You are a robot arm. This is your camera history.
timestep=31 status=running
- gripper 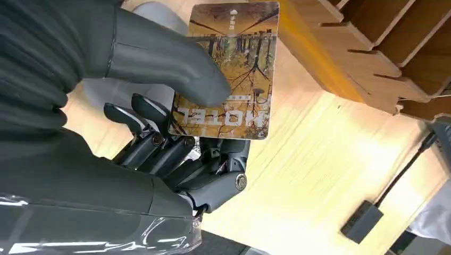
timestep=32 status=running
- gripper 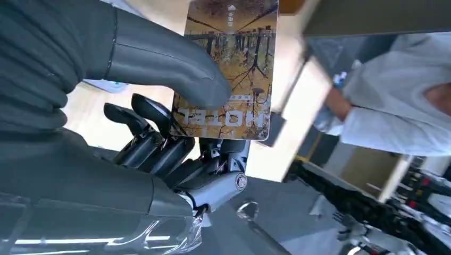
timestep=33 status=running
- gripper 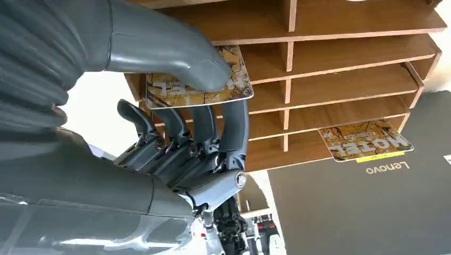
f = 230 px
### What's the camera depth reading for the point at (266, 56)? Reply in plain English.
Looks like 0.162 m.

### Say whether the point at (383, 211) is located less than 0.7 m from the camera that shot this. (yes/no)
yes

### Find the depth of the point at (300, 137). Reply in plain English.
It's roughly 0.220 m from the lens.

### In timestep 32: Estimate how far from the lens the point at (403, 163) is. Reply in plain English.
That's 2.041 m.

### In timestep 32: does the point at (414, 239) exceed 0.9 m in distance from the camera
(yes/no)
yes

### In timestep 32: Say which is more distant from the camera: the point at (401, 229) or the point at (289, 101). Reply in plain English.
The point at (401, 229) is the more distant one.

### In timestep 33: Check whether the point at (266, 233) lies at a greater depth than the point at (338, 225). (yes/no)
yes

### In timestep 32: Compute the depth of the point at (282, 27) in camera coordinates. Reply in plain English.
It's about 0.403 m away.

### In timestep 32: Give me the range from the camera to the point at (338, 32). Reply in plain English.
0.362 m, roughly.

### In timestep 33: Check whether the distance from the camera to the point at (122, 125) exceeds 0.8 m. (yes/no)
no

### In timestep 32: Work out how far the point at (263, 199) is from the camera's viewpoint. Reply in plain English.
The point at (263, 199) sits about 2.203 m away.

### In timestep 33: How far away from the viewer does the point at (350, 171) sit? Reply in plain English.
0.349 m or so.

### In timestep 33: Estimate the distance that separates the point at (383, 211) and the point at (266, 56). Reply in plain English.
About 0.283 m apart.

